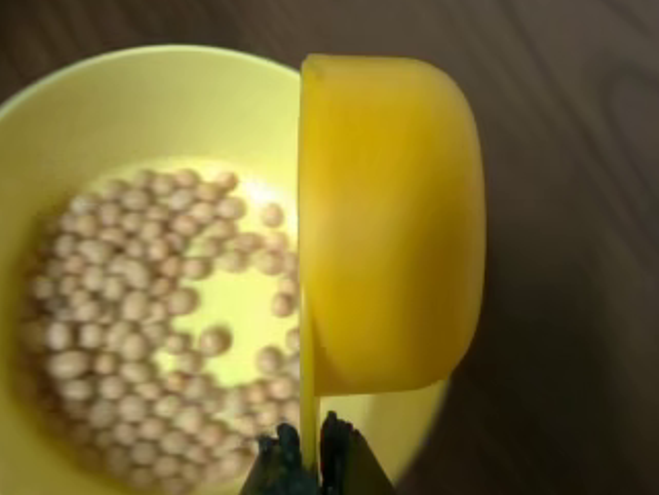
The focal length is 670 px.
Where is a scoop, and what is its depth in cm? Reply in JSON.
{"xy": [393, 212], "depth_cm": 9.9}
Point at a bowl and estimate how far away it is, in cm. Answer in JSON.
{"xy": [157, 105], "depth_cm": 17.1}
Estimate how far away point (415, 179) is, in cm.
10.1
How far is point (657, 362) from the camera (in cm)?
27.4
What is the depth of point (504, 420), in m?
0.249
